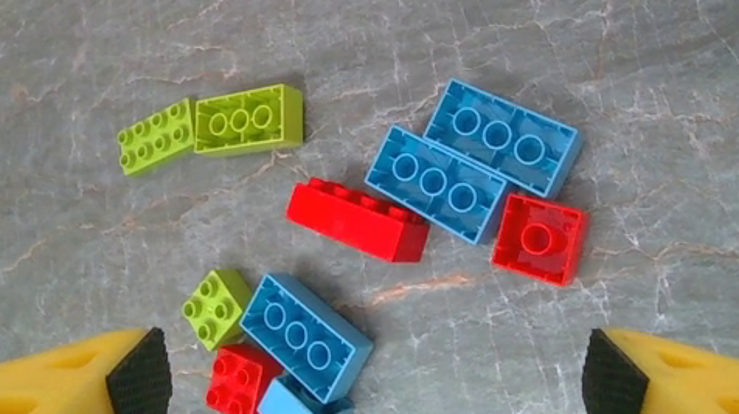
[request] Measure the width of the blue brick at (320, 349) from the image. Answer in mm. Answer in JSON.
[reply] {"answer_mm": 36}
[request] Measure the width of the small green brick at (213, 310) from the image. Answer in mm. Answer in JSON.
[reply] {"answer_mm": 37}
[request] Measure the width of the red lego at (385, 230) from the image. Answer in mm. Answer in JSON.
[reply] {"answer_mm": 25}
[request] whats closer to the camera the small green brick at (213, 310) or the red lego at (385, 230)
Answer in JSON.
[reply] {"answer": "red lego"}
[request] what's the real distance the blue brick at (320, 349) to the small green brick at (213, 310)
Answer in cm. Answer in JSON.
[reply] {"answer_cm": 6.6}
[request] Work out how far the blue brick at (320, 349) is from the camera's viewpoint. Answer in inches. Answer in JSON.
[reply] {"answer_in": 11.8}
